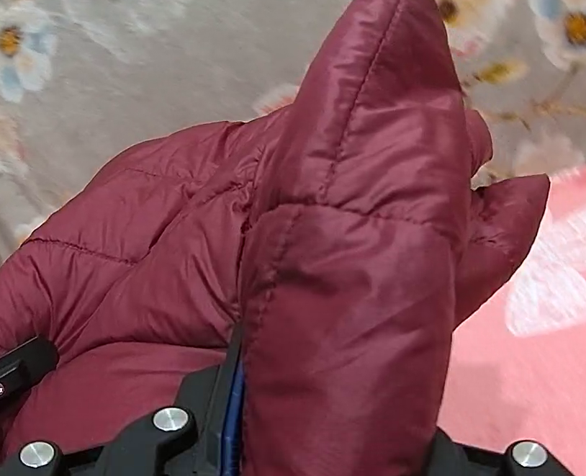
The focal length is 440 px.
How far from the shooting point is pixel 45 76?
0.58 meters

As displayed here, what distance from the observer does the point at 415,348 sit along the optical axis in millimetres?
71

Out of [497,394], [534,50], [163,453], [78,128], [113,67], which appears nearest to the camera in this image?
[163,453]

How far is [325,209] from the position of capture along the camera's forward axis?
79mm

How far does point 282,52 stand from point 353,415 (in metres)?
0.54

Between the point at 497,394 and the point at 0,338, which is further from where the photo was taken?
the point at 497,394

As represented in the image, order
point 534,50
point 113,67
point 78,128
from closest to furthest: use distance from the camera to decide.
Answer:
point 534,50 < point 113,67 < point 78,128

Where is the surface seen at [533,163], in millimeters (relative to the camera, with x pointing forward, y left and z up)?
(607, -373, 112)

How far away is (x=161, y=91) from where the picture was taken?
0.57 meters

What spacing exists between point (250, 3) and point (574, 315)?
0.52 m

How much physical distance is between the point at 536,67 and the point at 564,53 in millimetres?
49

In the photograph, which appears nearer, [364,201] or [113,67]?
[364,201]

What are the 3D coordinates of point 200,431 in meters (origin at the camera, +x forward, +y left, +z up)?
(0.079, 0.018, -0.037)

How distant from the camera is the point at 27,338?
165mm

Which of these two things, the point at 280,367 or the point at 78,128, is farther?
the point at 78,128

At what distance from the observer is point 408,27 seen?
8.5 cm

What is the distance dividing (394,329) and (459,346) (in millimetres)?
417

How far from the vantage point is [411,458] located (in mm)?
66

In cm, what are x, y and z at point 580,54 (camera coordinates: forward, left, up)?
(49.1, -41.0, 25.4)

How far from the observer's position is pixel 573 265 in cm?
45.1

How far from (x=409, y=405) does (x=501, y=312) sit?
44.1cm

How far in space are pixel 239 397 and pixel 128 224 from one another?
10.6 cm

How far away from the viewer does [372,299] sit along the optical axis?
72 mm
